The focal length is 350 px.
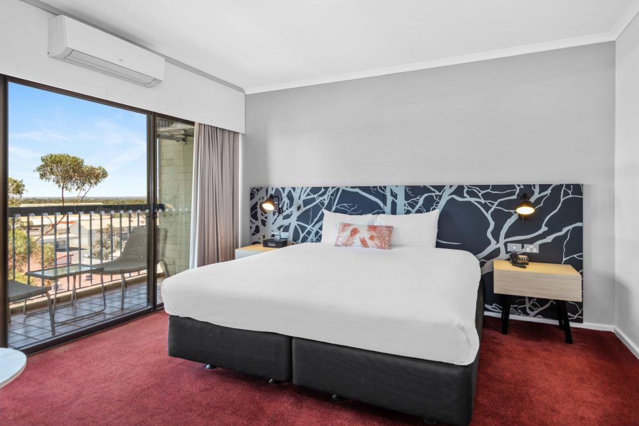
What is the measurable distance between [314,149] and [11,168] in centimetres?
282

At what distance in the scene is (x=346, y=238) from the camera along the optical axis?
139 inches

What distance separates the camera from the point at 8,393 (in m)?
2.09

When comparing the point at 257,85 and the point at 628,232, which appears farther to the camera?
the point at 257,85

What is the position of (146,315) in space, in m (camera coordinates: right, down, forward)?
(-1.73, 1.02, 3.51)

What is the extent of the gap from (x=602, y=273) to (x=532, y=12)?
90.0 inches

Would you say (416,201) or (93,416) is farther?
(416,201)

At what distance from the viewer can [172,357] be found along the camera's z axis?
2552 millimetres

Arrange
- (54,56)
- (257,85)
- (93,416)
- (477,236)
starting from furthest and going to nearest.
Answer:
(257,85) → (477,236) → (54,56) → (93,416)

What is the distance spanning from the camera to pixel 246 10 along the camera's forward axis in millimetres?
2684

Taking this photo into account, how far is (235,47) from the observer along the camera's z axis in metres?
3.34

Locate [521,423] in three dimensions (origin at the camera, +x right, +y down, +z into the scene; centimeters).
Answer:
(104, 109, 181)

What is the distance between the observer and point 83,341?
2.86 m

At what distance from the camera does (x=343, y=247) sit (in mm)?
3500

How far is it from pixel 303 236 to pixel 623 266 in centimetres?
304

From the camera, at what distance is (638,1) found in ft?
8.29

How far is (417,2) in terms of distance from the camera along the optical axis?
8.46ft

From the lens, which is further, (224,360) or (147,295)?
(147,295)

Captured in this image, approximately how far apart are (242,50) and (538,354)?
12.0 feet

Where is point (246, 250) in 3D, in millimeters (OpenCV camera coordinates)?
(-849, 439, 4102)

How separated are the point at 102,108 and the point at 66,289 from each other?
1635 millimetres

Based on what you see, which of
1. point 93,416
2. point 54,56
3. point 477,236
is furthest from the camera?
point 477,236

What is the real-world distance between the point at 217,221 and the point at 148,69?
183 centimetres
